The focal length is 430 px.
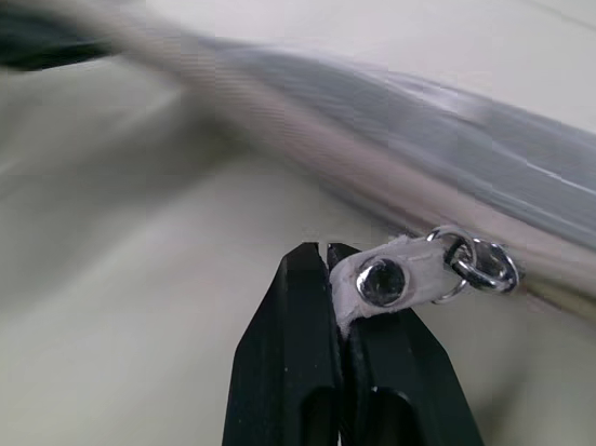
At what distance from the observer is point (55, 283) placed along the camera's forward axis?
12.9cm

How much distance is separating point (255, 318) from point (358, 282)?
0.058ft

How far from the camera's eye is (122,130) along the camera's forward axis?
0.167 metres

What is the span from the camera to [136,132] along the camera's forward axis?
0.167 m

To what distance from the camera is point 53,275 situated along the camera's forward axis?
130mm

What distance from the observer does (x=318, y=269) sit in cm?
7.6

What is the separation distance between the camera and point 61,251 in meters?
0.136

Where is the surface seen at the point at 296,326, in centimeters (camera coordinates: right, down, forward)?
(0.0, 1.6, 6.4)

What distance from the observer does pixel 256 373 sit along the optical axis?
0.200ft

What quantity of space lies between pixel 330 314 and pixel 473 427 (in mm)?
25

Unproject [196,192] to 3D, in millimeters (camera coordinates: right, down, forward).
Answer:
(-34, -10, 143)

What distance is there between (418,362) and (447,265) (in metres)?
0.020

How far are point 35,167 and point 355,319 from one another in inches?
5.71

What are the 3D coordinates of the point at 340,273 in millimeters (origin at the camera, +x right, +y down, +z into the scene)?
(7, 9, 72)

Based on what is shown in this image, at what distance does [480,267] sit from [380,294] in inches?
0.91

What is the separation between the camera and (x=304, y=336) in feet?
0.206

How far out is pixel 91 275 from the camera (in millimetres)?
130
